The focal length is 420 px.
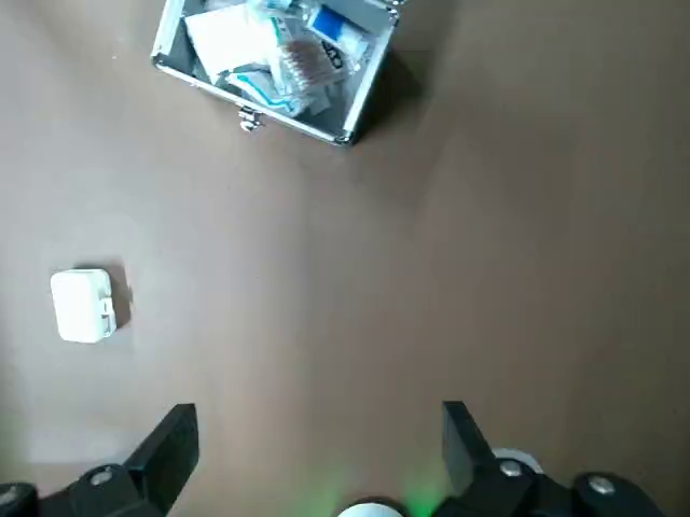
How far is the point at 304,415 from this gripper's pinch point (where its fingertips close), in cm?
58.1

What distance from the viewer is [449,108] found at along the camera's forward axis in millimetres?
591

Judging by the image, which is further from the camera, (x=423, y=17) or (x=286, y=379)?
(x=286, y=379)

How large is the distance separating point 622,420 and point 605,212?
1.134 ft

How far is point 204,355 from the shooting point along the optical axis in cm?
68.2

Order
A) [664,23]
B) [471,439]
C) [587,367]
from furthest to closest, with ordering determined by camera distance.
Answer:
[587,367] → [664,23] → [471,439]

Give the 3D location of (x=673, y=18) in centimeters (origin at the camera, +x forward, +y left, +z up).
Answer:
(55.7, -43.7, 32.3)

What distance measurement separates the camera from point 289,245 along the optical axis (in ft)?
2.097

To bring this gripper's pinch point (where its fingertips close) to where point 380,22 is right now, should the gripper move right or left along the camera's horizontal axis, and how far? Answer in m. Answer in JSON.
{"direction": "right", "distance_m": 0.049}

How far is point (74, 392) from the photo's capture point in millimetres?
705

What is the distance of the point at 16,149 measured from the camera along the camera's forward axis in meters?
0.627

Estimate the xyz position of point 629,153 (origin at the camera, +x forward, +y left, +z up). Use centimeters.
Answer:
(59.3, -40.5, 15.3)

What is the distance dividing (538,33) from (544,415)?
579 millimetres

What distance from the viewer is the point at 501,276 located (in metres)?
0.636

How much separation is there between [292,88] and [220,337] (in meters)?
0.397

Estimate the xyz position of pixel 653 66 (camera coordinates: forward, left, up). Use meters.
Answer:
(0.569, -0.422, 0.267)

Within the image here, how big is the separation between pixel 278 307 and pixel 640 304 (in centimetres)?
56.0

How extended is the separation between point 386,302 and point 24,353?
61.1 cm

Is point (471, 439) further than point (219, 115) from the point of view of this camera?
No

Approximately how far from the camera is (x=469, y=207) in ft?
2.024

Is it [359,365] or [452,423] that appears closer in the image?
[452,423]

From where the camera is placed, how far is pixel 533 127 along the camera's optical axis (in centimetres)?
59.1

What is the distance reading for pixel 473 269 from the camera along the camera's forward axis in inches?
25.02

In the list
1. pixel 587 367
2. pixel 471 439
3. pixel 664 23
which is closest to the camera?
pixel 471 439

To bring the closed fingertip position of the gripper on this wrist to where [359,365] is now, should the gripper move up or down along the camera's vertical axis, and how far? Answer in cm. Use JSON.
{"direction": "down", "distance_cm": 11.6}

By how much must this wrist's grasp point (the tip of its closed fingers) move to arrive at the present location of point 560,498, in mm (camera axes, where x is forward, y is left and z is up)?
(-63, -56, 1)

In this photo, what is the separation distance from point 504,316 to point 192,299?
49.1cm
